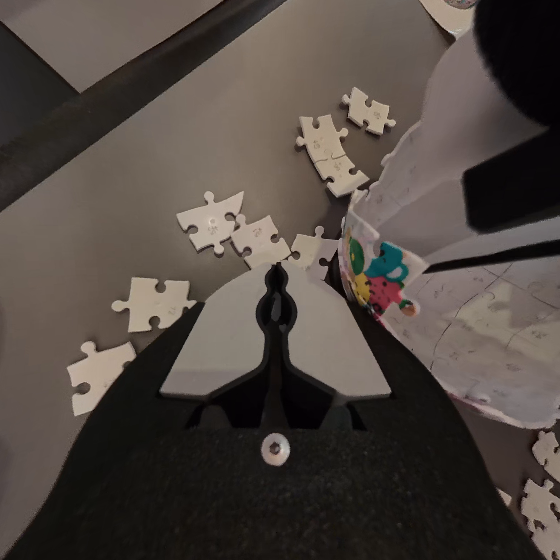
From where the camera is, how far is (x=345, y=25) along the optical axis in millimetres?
181

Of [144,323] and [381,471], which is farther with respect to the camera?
[144,323]

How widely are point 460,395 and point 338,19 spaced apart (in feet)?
0.829

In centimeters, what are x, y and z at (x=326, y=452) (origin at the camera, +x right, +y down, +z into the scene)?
(0.9, 3.5, 4.8)

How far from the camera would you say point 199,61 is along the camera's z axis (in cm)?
15.1

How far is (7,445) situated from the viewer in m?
0.107

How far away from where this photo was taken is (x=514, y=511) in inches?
6.49

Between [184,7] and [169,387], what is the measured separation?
22.1 cm

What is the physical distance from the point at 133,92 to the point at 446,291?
0.216 meters

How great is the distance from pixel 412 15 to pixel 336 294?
10.04 inches

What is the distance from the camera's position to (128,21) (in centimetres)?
14.3

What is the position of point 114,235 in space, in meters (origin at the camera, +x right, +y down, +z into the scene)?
(-0.088, -0.023, 0.128)

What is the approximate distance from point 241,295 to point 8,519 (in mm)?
143

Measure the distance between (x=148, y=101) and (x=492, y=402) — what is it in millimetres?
223

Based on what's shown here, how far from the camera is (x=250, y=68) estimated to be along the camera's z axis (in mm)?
158

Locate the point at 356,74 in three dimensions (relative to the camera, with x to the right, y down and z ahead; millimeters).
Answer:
(56, -150, 178)

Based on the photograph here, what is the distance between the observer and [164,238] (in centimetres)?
13.4

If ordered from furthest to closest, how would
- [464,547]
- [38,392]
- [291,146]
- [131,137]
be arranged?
1. [291,146]
2. [131,137]
3. [38,392]
4. [464,547]

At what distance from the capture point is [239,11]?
16.1 cm

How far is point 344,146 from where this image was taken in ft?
0.553

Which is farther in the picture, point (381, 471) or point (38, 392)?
point (38, 392)

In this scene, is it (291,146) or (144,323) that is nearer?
(144,323)

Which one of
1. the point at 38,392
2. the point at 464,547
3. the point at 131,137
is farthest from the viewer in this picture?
the point at 131,137
